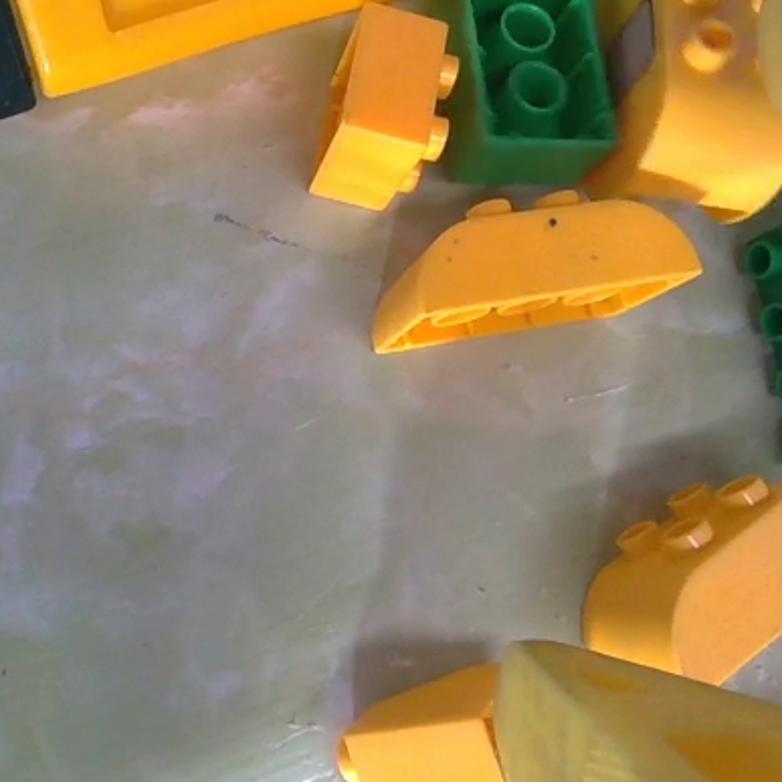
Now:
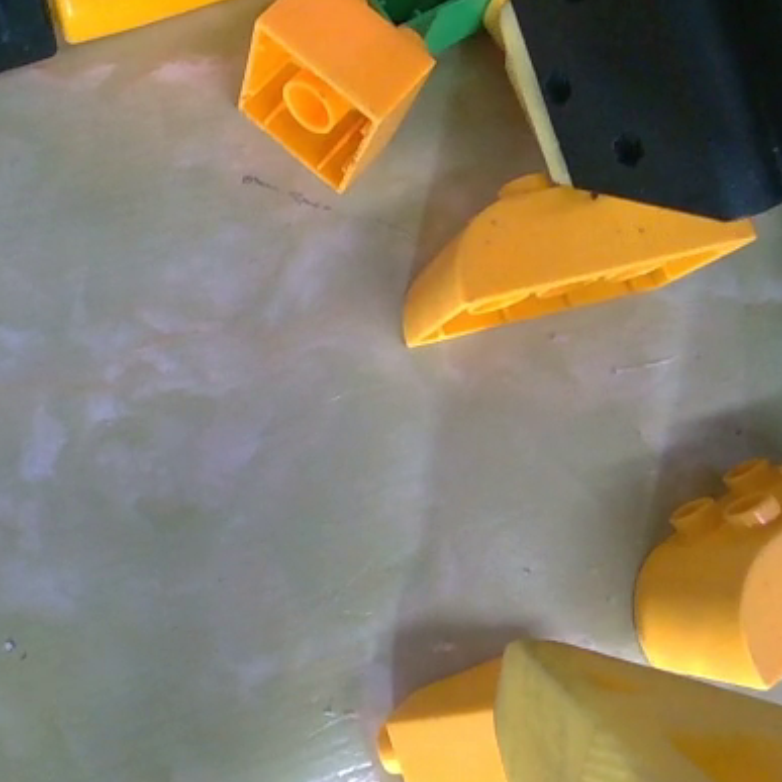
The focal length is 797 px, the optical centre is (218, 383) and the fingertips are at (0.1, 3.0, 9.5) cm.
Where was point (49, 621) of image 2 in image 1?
[28, 638]
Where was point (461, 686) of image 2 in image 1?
[419, 698]
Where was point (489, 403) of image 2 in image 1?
[448, 430]
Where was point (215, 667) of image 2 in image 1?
[185, 682]
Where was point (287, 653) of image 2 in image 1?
[254, 669]
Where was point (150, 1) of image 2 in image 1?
[123, 58]
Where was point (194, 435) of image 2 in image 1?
[167, 461]
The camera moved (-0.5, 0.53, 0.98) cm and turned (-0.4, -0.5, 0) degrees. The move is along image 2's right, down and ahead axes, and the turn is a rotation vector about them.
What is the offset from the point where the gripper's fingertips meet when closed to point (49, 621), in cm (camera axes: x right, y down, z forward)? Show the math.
Same point in image 1: (28, 638)
Lens distortion: small, but the shift is too small to rely on once the turn is undone
Depth by eye ≈ 15.6 cm
Right of the camera = (x − centre x) × depth ÷ focal length = (49 − 218) × 15.6 ÷ 797 = -3.3 cm
Down from the camera = (y − centre y) × depth ÷ focal length = (621 − 383) × 15.6 ÷ 797 = 4.7 cm
Offset = (right, down, depth) − fingertips = (-3.3, 4.7, 15.6) − (0.1, 3.0, 9.5) = (-3.4, 1.7, 6.1) cm
Between the fingers? no
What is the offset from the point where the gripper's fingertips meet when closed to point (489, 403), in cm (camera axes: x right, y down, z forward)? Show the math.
Same point in image 1: (448, 430)
Lens distortion: small
Corrected for the turn = (448, 430) rotated by (0.4, 0.5, 0) degrees = (455, 425)
Parallax in x = 455 − 489 = -34 px
Pixels from centre = 455 − 218 = 237 px
Depth = (focal length × move right − pixels from centre × move ahead) ÷ parallax = (797 × (-0.5) − 237 × 0.98) ÷ (-34) = (-398.5 − 232.26) ÷ (-34) = -630.76 ÷ (-34) = 18.6 cm
Right of the camera = (x − centre x) × depth ÷ focal length = (489 − 218) × 18.6 ÷ 797 = 6.3 cm
Down from the camera = (y − centre y) × depth ÷ focal length = (403 − 383) × 18.6 ÷ 797 = 0.5 cm
Offset = (right, down, depth) − fingertips = (6.3, 0.5, 18.6) − (0.1, 3.0, 9.5) = (6.2, -2.5, 9.1) cm
Between the fingers? no
